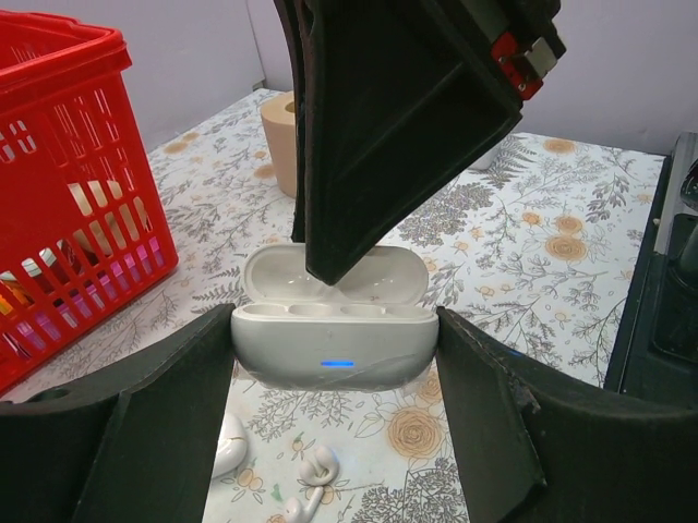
(1) Looking from the camera, how much further away is point (117, 306) than point (285, 287)?
Solution: 28.7 centimeters
(2) How far is point (134, 490) from me, looking through this camera?
Solution: 7.7 centimeters
(3) How far into the scene is point (356, 352), counting from the camera?
Solution: 12.7 centimeters
(4) Would point (196, 131) be farther from the viewpoint than point (411, 460)? Write 1 for yes and 0 for no.
Solution: 1
(5) How far is point (411, 460) located from point (134, 490)?
Solution: 26.4 centimeters
(6) I want to know how far point (536, 501) is from the camera.
Solution: 7.4 centimeters
